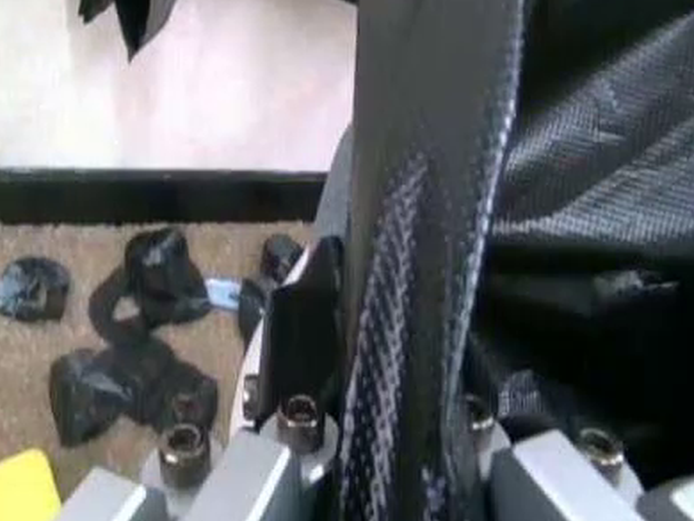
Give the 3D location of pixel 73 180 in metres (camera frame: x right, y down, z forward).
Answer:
(-0.255, -0.056, 0.520)

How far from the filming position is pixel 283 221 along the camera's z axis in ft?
2.096

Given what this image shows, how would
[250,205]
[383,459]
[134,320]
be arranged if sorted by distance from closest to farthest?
[383,459] → [134,320] → [250,205]

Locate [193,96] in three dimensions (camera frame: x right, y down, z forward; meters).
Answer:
(-0.141, -0.112, 0.518)

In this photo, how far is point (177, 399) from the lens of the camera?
488 mm

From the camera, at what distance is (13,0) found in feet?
1.339

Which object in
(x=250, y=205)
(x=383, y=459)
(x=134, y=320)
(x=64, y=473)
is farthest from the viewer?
(x=250, y=205)

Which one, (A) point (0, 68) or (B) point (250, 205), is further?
(B) point (250, 205)

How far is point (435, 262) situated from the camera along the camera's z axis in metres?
0.086

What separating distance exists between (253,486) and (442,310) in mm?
33

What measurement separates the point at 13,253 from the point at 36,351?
83 mm

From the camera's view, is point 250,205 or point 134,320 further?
point 250,205

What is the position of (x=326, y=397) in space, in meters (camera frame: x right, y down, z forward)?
(-0.004, 0.018, 0.103)

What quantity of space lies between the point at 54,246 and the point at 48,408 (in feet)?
0.419

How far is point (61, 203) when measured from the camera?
0.524 meters

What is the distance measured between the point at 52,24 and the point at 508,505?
0.457 metres

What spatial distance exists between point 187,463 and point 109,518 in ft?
0.052

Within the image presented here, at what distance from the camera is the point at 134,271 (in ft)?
1.751

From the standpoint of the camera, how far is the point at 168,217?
0.576 meters

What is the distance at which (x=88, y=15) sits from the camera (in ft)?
1.149

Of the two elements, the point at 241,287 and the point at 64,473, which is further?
the point at 241,287

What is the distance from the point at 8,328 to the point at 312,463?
46.7 centimetres

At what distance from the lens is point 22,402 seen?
0.438 metres
